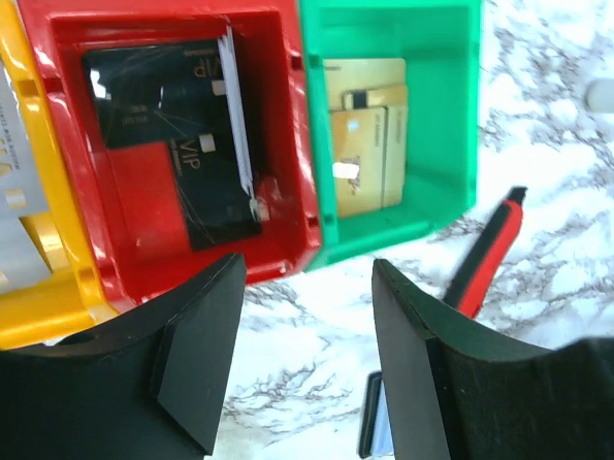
Does a rightward nudge carry the greyish credit card located at [17, 266] toward the centre or away from the centre of the image? -> toward the centre
To grab the greyish credit card located at [17, 266], should the gripper move toward the right or left side of the image? -> left
